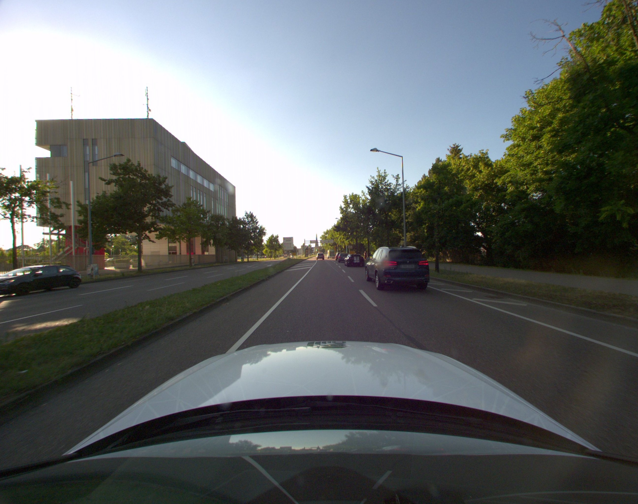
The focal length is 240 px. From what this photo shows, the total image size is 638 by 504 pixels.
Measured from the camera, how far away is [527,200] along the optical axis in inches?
538

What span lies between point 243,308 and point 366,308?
3381 millimetres

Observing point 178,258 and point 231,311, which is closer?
point 231,311

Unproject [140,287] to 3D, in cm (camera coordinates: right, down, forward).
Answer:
(-954, 192, 1247)

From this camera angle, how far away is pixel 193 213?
1239 inches

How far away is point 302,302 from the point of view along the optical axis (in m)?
7.24

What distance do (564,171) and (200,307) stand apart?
422 inches

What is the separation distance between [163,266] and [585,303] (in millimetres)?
46505

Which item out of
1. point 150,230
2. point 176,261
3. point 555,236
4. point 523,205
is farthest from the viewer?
point 176,261

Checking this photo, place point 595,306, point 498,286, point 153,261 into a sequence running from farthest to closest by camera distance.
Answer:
point 153,261 > point 498,286 > point 595,306

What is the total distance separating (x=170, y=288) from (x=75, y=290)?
6433 mm

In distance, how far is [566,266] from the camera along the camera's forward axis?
1542 centimetres

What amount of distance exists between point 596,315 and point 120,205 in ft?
99.6

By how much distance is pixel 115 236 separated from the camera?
2531 cm

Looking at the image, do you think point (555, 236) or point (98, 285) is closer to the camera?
point (98, 285)

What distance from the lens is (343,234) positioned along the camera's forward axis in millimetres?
48409

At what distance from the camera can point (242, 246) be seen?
2154 inches

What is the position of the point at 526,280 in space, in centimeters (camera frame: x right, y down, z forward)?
(840, 124, 988)

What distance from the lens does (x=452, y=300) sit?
23.8ft

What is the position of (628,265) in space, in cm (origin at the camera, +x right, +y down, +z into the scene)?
(1759, 85, 1379)

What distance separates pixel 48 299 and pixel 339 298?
40.2 ft

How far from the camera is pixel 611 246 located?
11080 mm

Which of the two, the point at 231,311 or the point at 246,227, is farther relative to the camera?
the point at 246,227
